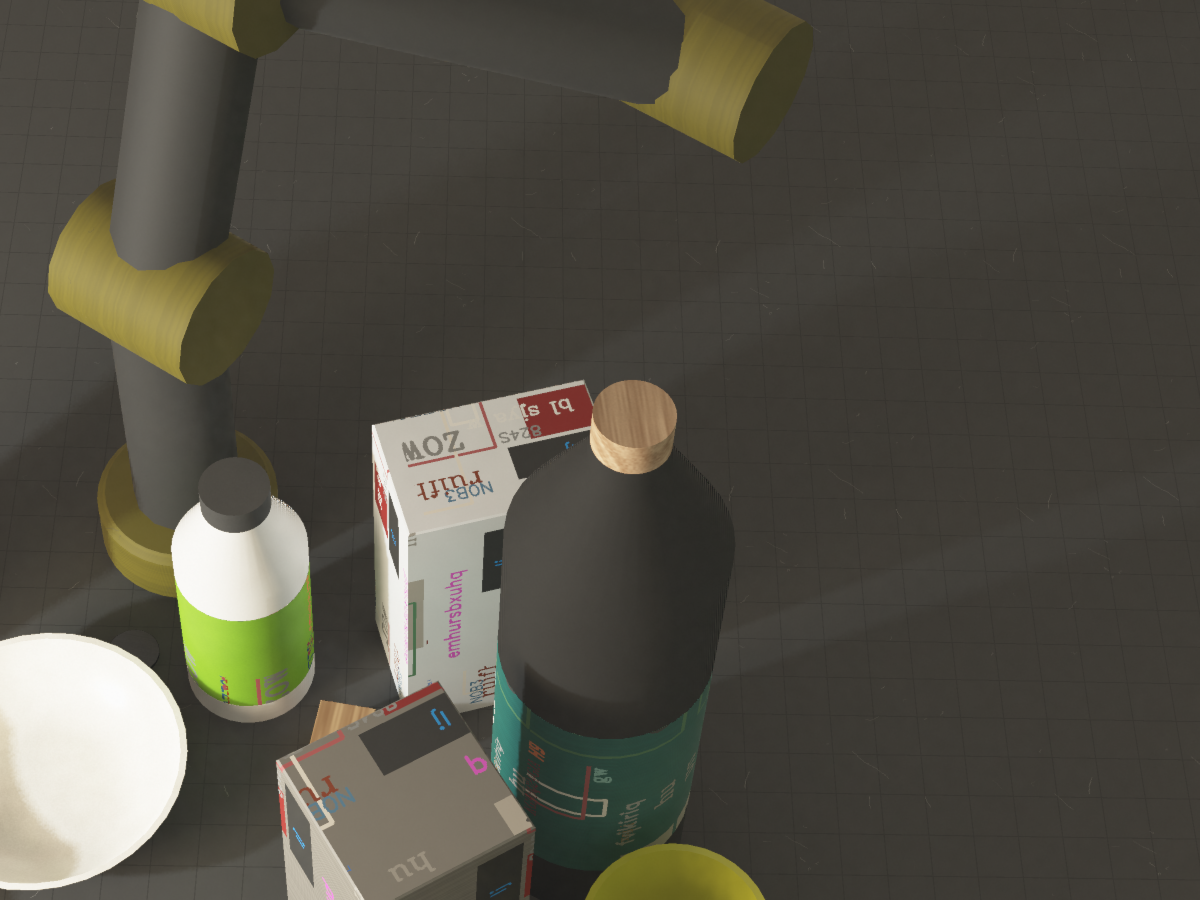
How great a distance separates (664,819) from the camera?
3.562 feet

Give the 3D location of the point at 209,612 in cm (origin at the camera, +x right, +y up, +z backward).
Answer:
(-16.8, -7.0, -110.2)

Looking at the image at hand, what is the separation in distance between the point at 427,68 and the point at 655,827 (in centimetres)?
51.7

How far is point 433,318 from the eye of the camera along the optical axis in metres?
1.32

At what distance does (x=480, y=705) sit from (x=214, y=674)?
125mm

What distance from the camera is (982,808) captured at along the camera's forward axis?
117.3cm

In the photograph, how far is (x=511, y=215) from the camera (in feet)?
4.47

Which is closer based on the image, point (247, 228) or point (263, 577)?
point (263, 577)

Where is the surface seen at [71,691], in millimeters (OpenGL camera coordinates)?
(-241, -110, -1167)

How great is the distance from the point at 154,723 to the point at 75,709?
41 millimetres

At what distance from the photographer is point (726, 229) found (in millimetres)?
1368

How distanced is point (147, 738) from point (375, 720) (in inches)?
8.91

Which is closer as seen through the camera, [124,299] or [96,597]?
[124,299]

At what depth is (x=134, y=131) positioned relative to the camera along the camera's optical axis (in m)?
1.02

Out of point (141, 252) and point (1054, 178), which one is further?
point (1054, 178)

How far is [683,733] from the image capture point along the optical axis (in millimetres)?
1029

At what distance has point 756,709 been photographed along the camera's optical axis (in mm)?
1196
